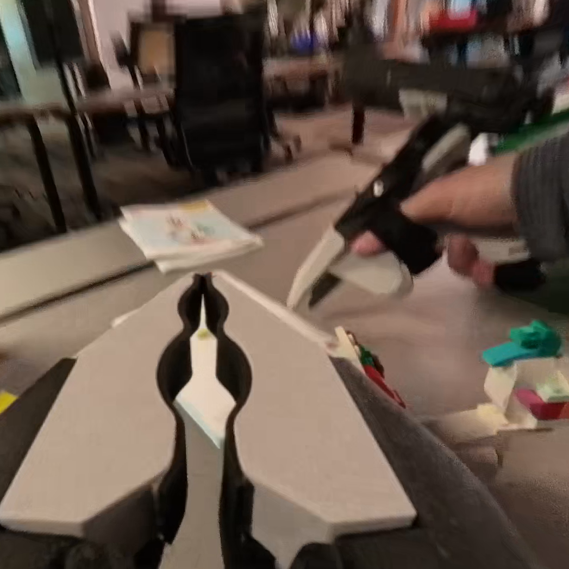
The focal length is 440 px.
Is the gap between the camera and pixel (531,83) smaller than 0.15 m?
No
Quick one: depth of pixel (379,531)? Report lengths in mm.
64 mm
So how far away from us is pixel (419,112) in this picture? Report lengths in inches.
12.9 in
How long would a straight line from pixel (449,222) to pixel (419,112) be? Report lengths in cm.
8.1 cm
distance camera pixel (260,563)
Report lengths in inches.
7.6 in
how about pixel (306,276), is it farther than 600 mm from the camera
No
